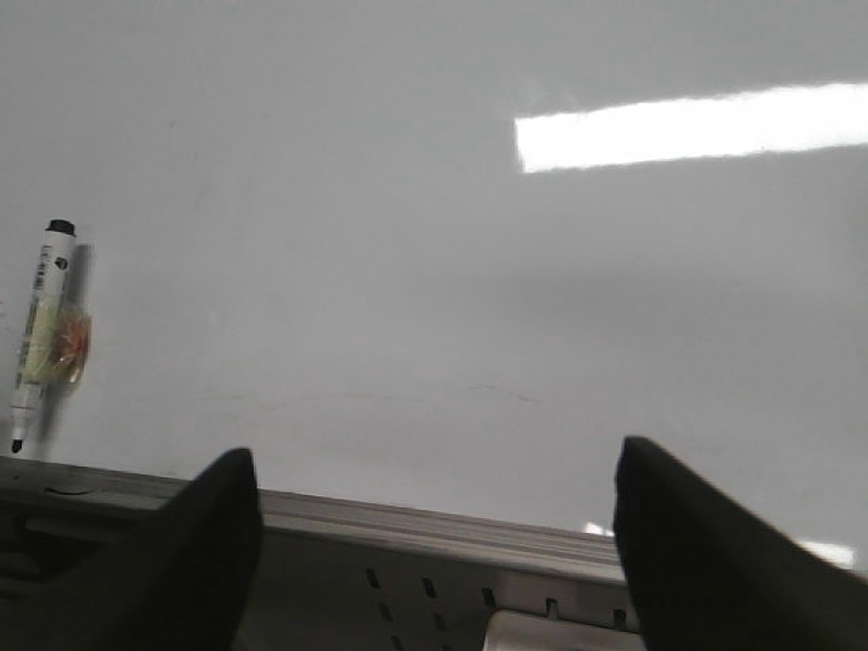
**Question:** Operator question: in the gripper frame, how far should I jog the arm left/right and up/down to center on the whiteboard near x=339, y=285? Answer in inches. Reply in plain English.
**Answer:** The alignment correction needed for the whiteboard near x=339, y=285 in the gripper frame is 2.0 in to the left and 1.5 in down.

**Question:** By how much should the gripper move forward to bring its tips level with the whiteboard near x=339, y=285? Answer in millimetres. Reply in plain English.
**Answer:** The fingertips would draw level with the whiteboard near x=339, y=285 after a forward move of 235 mm.

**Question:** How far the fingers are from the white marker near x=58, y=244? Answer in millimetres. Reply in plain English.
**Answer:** The separation between the fingertips and the white marker near x=58, y=244 measures 351 mm.

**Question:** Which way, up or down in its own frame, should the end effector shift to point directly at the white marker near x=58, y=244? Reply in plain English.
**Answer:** In the end effector's frame, the vertical direction toward the white marker near x=58, y=244 is down.

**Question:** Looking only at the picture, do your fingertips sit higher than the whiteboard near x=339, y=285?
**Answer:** No.

